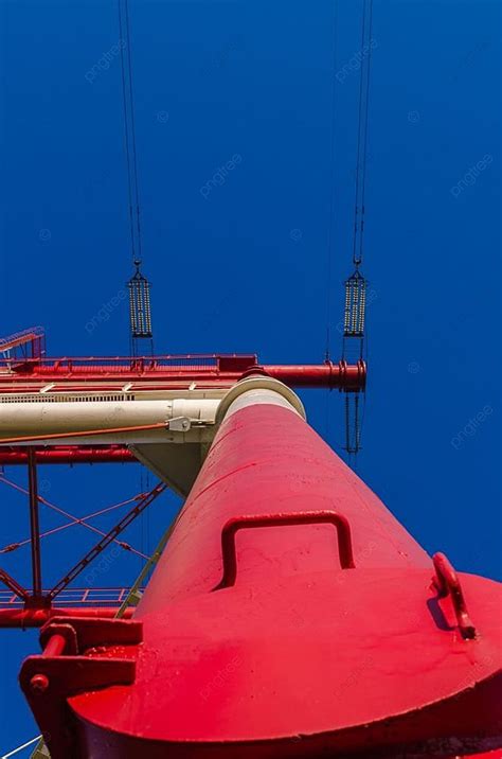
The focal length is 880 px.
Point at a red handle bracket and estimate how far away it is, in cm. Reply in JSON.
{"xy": [281, 523], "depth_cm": 190.7}
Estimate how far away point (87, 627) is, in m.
1.51
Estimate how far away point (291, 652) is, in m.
1.43
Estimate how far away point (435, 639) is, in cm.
142.0
